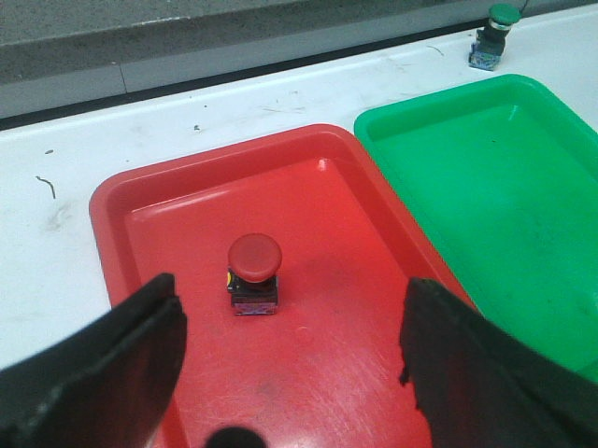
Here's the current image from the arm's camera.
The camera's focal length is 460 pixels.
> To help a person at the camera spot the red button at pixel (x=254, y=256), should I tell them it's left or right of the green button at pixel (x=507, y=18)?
left
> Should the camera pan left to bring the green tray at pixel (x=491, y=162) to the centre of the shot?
no
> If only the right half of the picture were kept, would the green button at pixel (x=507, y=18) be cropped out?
no
